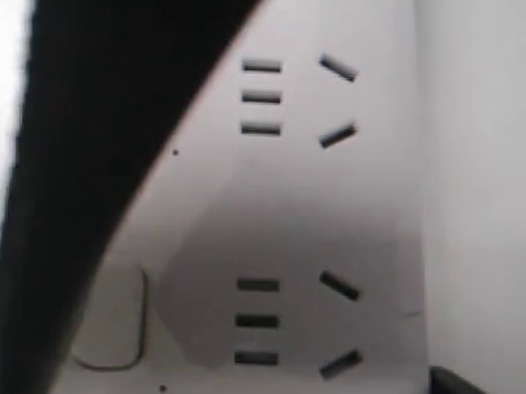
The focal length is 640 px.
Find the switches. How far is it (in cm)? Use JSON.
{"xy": [111, 320], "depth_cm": 10.4}
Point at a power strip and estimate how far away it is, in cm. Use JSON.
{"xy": [318, 250], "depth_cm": 10.9}
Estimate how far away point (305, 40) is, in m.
0.122
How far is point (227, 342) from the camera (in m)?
0.103
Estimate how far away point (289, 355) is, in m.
0.103
